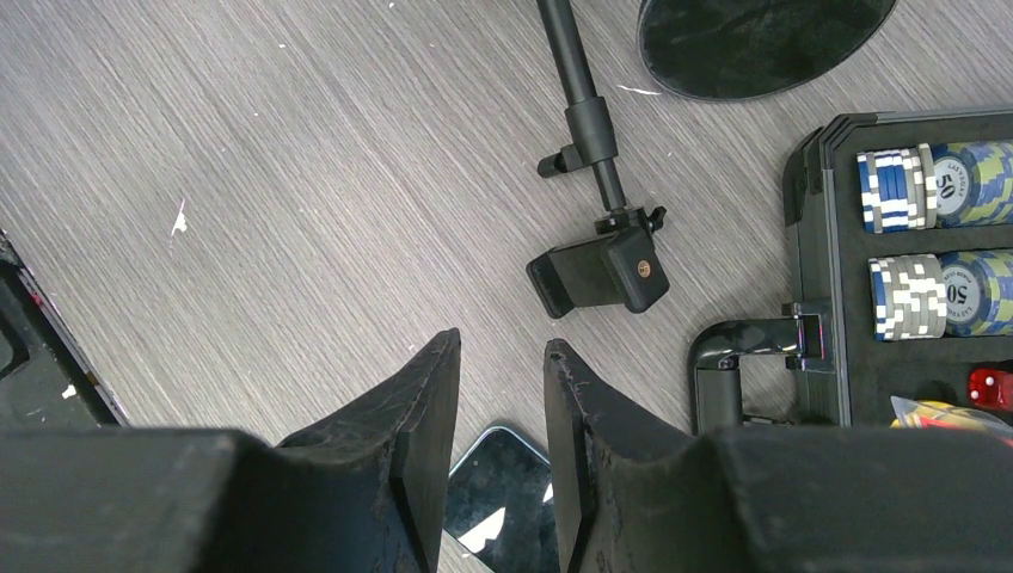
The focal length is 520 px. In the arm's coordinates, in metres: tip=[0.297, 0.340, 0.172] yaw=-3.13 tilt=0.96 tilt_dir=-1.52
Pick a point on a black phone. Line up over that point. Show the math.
Black phone: pixel (501, 518)
Where the gripper would land: (520, 336)
Gap right in the image ≈ -0.011 m
Gap up in the image ≈ -0.106 m
Image right, in the arm's axes = (cos(yaw), sin(yaw)) = (cos(-3.13), sin(-3.13)) = (-1.000, -0.012)
Image up, in the arm's axes = (-sin(yaw), cos(yaw)) = (0.012, -1.000)
Move = gap right × image right + gap up × image up = -0.011 × (-1.000, -0.012) + (-0.106) × (0.012, -1.000) = (0.010, 0.106) m
New position = tip + move = (0.297, 0.340) + (0.010, 0.106) = (0.307, 0.446) m
Length of the move = √(0.010² + 0.106²) = 0.106 m
Already lined up (within 0.02 m)? 0.106 ≥ 0.02, so no
